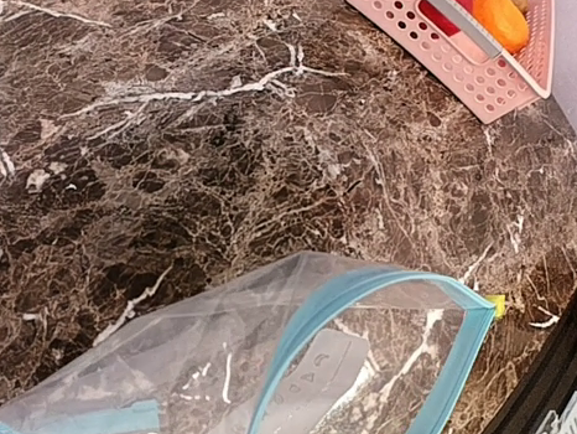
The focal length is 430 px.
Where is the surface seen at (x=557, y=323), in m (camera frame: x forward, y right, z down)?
(0.370, 0.281, 0.104)

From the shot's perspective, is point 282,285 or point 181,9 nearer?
point 282,285

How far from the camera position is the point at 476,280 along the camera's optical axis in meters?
0.336

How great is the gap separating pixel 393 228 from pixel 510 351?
0.162m

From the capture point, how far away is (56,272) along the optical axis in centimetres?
21.3

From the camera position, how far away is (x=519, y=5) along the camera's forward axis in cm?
45.4

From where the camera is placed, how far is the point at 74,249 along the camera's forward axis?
22.1 centimetres

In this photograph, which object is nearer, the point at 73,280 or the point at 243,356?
the point at 73,280

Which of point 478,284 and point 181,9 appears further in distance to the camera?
point 478,284

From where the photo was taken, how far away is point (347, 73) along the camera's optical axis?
34.8 cm

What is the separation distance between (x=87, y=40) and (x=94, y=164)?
0.102 meters

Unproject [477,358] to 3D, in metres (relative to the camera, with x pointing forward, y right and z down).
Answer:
(0.312, 0.157, 0.113)

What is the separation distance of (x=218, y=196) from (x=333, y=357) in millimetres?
125

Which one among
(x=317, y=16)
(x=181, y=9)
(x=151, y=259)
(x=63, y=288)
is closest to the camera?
(x=63, y=288)

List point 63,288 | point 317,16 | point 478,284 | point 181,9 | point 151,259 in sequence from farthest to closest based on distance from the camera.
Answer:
point 317,16 → point 478,284 → point 181,9 → point 151,259 → point 63,288

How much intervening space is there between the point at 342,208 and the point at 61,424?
0.228 metres

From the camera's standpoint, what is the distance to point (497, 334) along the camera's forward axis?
32.9cm

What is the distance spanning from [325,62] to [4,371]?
0.325 metres

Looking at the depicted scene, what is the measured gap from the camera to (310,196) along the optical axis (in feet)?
0.963

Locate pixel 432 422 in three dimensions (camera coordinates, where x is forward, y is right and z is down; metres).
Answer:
(0.143, 0.057, 0.077)

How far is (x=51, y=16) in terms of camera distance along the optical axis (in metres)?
0.259

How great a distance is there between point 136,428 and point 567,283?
1.435 feet

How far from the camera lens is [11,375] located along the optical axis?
18.5cm
